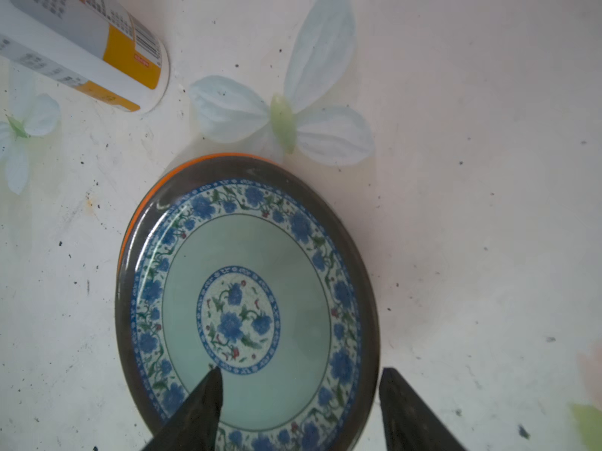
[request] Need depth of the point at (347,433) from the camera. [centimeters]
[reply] 10.9 centimeters
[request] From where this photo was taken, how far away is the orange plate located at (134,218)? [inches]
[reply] 5.8 inches
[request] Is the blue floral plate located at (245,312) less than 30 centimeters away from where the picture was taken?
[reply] yep
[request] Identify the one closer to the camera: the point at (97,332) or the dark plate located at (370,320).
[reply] the dark plate located at (370,320)
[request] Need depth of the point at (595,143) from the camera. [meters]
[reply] 0.103 meters
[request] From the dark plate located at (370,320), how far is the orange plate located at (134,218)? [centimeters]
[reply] 14.0 centimeters
